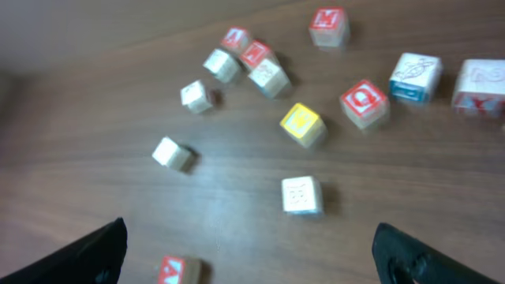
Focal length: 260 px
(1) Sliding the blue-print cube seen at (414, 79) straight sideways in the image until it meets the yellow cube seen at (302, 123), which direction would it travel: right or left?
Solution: Left.
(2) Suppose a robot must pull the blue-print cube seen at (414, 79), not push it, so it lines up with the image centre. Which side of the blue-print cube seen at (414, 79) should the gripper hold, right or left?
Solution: Left.
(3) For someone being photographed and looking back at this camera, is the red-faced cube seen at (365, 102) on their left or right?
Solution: Left.
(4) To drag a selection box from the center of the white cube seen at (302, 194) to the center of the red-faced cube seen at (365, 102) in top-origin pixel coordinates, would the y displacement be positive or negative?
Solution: Negative.
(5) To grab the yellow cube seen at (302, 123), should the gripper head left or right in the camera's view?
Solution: Right.
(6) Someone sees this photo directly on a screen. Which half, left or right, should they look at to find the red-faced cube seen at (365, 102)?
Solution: Right.
